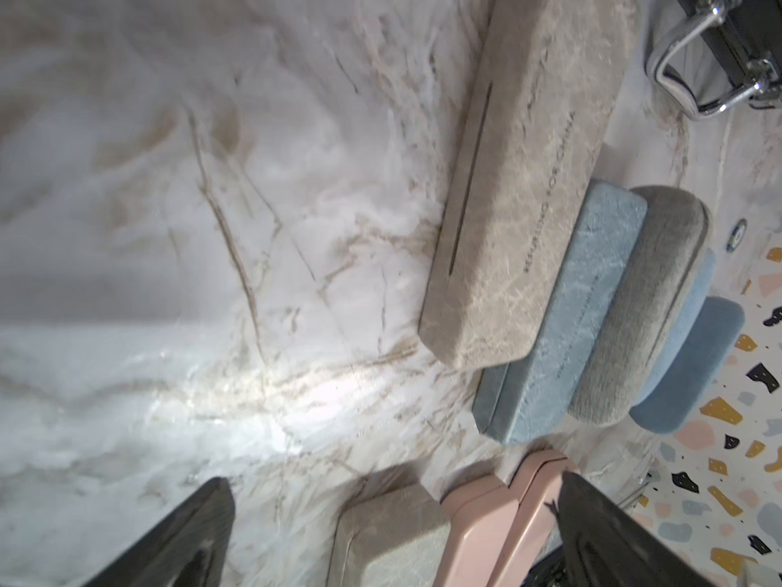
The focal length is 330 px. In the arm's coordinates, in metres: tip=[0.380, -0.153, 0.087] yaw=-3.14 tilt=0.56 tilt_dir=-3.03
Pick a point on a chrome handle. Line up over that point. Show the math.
Chrome handle: at (683, 65)
Spot straight below the gripper: (310, 363)
Offset right in the image ≈ 0.274 m
Offset up in the image ≈ 0.135 m
Image right, in the arm's axes = (cos(yaw), sin(yaw)) = (cos(-3.14), sin(-3.14)) = (-1.000, -0.002)
Image up, in the arm's axes = (-sin(yaw), cos(yaw)) = (0.002, -1.000)
Move = offset right × image right + offset up × image up = 0.274 × (-1.000, -0.002) + 0.135 × (0.002, -1.000) = (-0.274, -0.136) m
Goal = tip + move = (0.380, -0.153) + (-0.274, -0.136) = (0.106, -0.289) m
Distance to move = √((-0.274)² + (-0.136)²) = 0.306 m
Lined up before moving (within 0.02 m)? 0.306 ≥ 0.02, so no
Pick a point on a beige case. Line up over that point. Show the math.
Beige case: at (515, 202)
Spot straight below the gripper: (310, 363)
Offset right in the image ≈ 0.084 m
Offset up in the image ≈ 0.066 m
Image right, in the arm's axes = (cos(yaw), sin(yaw)) = (cos(-3.14), sin(-3.14)) = (-1.000, -0.002)
Image up, in the arm's axes = (-sin(yaw), cos(yaw)) = (0.002, -1.000)
Move = offset right × image right + offset up × image up = 0.084 × (-1.000, -0.002) + 0.066 × (0.002, -1.000) = (-0.084, -0.066) m
Goal = tip + move = (0.380, -0.153) + (-0.084, -0.066) = (0.296, -0.219) m
Distance to move = √((-0.084)² + (-0.066)²) = 0.107 m
Lined up before moving (within 0.02 m)? 0.107 ≥ 0.02, so no
